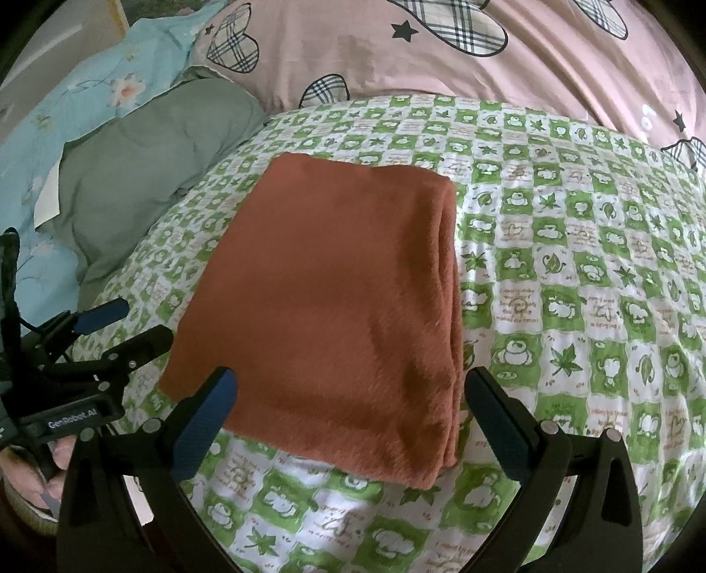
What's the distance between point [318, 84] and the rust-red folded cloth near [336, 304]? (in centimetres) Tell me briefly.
Point [318, 84] and the rust-red folded cloth near [336, 304] sit about 51.5 cm from each other.
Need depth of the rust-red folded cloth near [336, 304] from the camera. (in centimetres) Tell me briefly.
Along the camera's viewing axis, the rust-red folded cloth near [336, 304] is 18.8 cm out.
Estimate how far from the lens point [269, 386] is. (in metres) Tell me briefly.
The depth of point [269, 386] is 0.167 m.
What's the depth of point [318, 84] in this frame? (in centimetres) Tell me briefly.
The range from the camera to point [318, 84] is 44.7 cm.
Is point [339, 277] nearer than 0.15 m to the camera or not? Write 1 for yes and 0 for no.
0
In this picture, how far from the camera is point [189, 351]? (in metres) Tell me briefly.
In this image, the depth of point [189, 351] is roughly 0.201 m.
